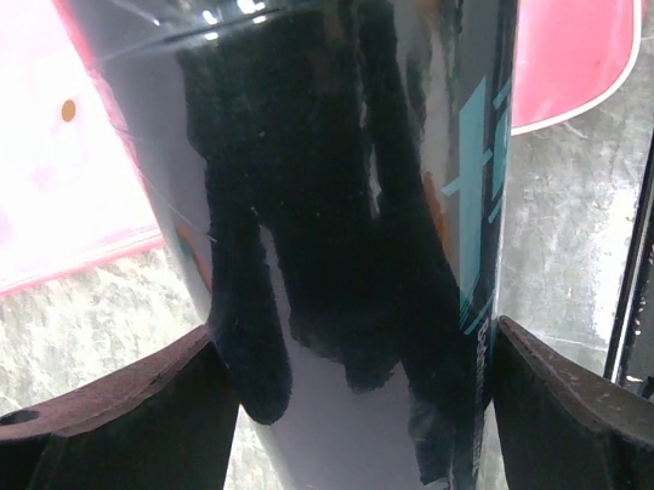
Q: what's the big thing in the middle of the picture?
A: it's a shiny, dark object with a smooth, reflective surface.
Q: How far does the point at (353,212) lie from the point of view of this shot, in cm?
A: 8.4 centimeters
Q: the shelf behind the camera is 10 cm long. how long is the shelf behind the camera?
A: 10 cm
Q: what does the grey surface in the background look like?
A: mottled and speckled
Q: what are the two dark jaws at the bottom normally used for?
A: gripping and holding things
Q: hey which is further back, the surface at (534,343) or the surface at (266,20)
A: The surface at (534,343)
